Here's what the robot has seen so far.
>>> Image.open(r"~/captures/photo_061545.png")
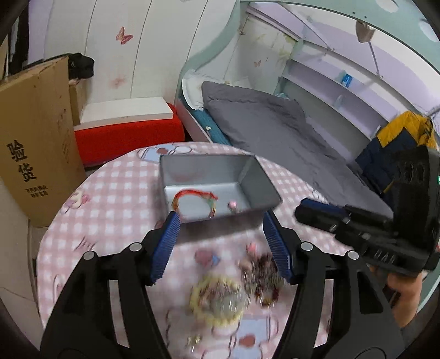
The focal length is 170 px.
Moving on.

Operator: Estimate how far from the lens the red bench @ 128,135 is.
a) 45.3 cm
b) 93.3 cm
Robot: b
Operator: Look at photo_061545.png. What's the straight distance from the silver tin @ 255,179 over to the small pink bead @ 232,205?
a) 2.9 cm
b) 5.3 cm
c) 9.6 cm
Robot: b
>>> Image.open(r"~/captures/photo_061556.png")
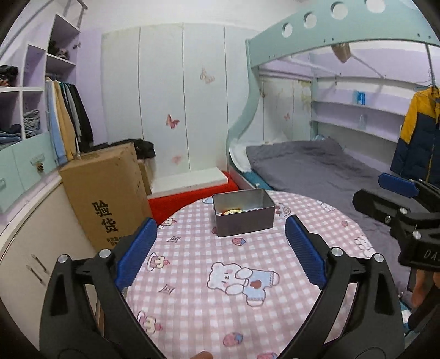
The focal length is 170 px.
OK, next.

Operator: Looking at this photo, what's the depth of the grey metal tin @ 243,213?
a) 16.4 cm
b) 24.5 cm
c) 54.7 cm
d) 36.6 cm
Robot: d
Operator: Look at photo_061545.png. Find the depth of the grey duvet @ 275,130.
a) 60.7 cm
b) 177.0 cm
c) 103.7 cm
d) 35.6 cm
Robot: c
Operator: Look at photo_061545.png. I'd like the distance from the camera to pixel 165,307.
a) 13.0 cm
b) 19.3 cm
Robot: a
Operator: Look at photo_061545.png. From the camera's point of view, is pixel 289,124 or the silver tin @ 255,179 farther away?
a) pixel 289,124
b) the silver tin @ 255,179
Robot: a
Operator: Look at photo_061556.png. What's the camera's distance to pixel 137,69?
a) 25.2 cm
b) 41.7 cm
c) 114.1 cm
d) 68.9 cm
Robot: c
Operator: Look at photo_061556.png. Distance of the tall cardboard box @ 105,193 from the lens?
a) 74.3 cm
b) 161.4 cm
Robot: a
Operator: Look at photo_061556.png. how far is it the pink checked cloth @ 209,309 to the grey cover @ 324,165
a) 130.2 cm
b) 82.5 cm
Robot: a
